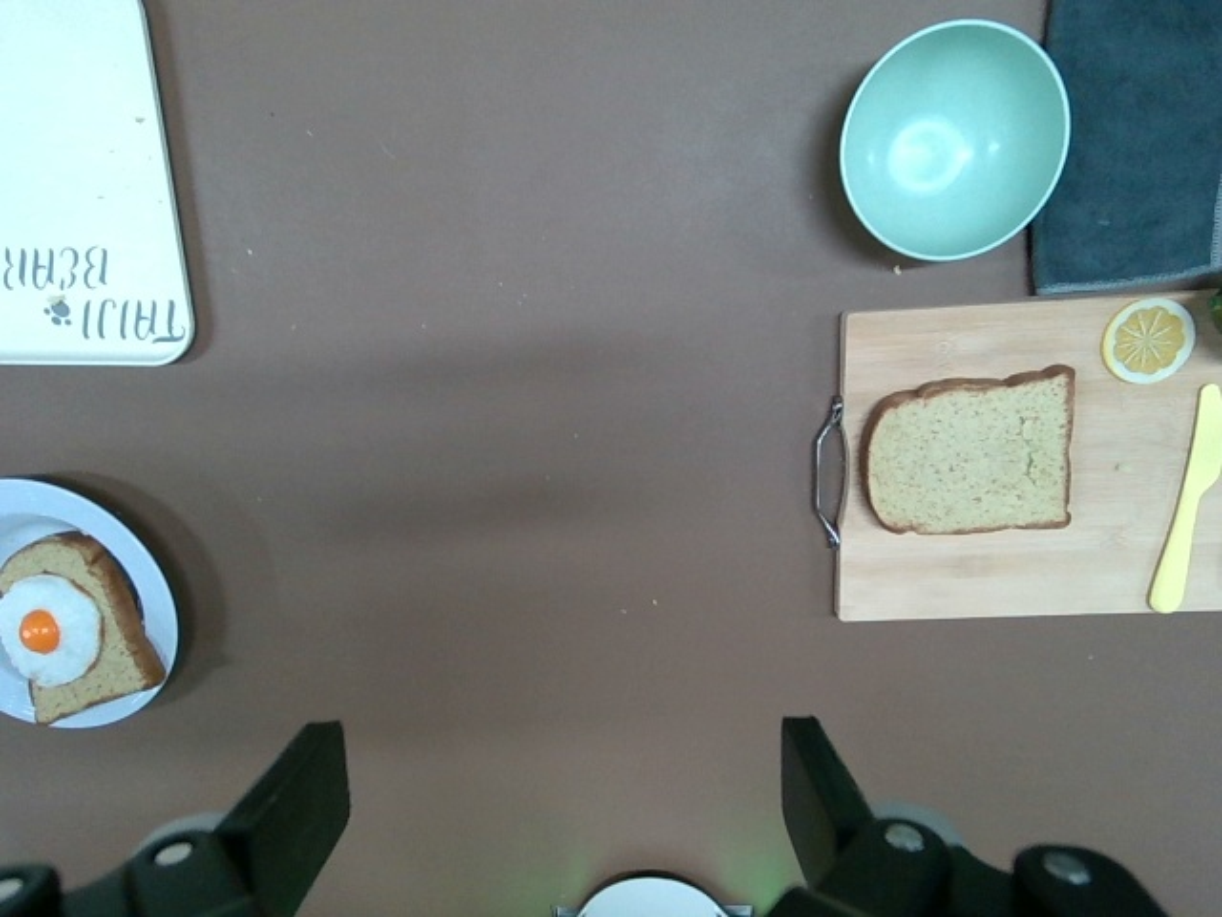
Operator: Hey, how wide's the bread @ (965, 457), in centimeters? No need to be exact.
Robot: It's about 14 cm across.
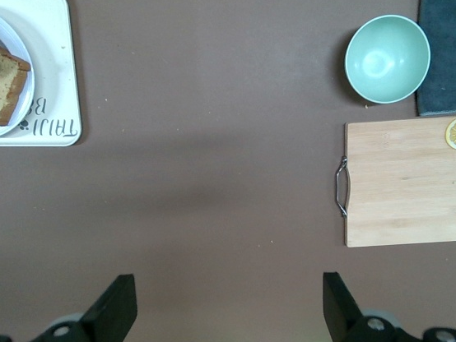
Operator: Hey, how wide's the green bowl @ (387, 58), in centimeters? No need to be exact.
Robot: It's about 13 cm across.
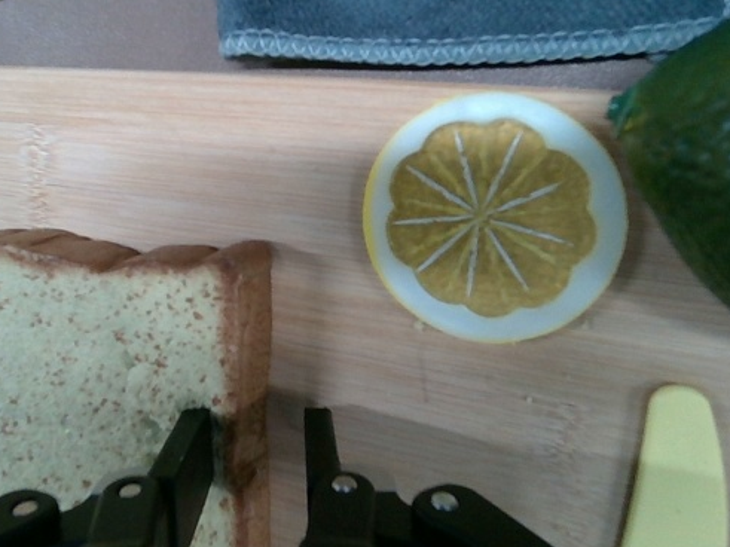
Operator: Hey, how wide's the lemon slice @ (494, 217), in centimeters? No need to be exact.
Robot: It's about 6 cm across.
